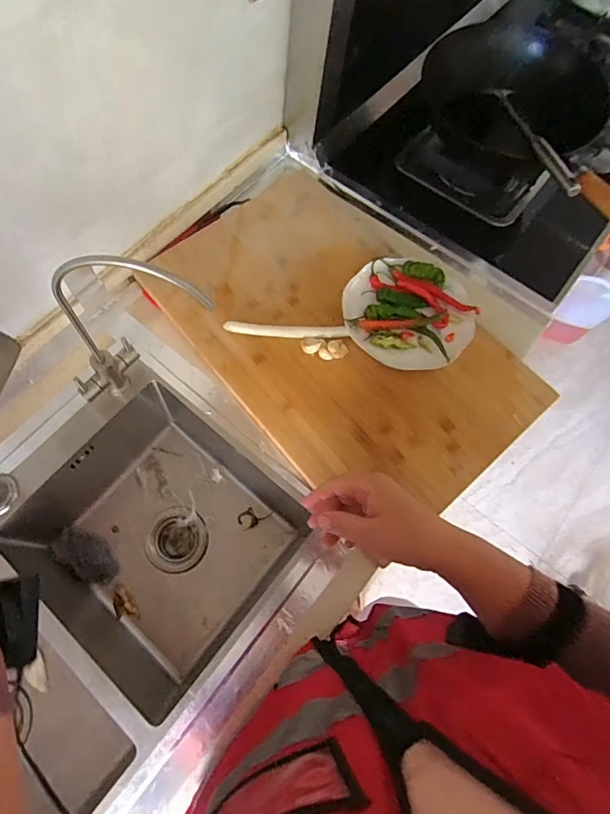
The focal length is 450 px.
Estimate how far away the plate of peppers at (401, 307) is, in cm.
72.1
